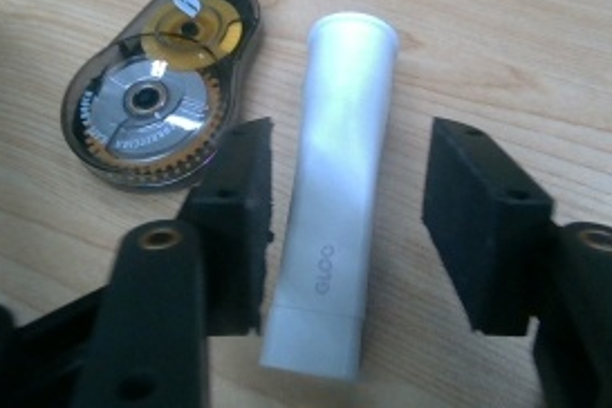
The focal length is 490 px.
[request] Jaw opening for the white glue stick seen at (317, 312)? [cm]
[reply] 1.6cm
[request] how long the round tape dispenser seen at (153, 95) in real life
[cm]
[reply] 7.0cm
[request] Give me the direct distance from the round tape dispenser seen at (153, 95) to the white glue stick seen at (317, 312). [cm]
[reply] 7.9cm
